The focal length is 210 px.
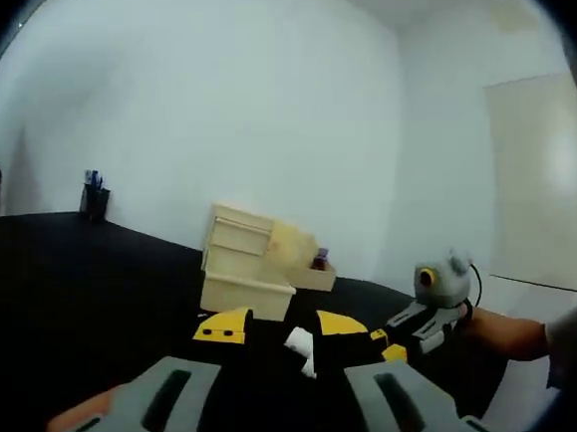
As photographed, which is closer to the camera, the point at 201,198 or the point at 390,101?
the point at 201,198

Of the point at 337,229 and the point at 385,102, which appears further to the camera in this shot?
the point at 385,102

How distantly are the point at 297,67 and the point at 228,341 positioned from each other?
0.902 meters

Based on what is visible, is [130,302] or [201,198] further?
[201,198]

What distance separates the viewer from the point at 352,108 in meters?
0.807

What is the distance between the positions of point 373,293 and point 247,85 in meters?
0.840

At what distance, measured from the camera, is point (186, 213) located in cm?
58.8

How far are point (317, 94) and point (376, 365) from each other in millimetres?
873

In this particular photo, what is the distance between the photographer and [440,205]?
66.9 centimetres

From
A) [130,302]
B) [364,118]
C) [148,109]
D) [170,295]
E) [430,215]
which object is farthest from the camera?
[364,118]

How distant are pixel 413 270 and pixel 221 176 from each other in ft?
2.582

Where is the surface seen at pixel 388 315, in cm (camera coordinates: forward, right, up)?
(41.5, 23.4, -23.2)

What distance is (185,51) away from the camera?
1.717ft

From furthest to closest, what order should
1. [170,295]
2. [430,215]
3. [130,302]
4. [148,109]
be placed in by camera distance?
[430,215], [148,109], [170,295], [130,302]

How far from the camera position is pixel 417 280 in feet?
0.782

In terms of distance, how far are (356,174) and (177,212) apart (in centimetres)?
68.1

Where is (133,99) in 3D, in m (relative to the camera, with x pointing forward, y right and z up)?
(0.475, -0.515, 0.390)

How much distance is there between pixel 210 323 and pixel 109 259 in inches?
12.62

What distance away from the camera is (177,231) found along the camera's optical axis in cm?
58.0

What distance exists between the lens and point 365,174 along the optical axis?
2.779 feet

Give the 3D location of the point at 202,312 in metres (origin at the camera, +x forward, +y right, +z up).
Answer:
(0.241, -0.112, -0.126)

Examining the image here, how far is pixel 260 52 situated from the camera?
0.632 meters

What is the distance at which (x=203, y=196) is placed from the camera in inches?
23.83
